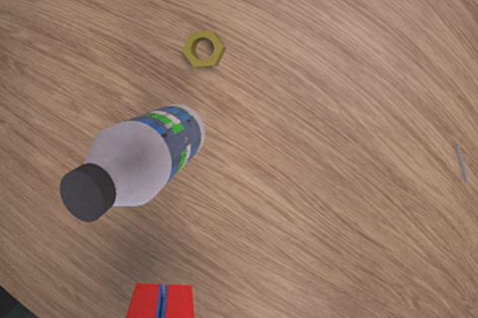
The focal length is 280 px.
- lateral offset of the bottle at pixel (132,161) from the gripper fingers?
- 24 millimetres left.
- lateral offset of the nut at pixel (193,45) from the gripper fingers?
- 11 millimetres right.
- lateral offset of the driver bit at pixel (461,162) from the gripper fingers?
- 283 millimetres right.
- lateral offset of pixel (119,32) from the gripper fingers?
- 64 millimetres left.
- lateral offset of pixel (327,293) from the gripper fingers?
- 175 millimetres right.
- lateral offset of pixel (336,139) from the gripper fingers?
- 144 millimetres right.
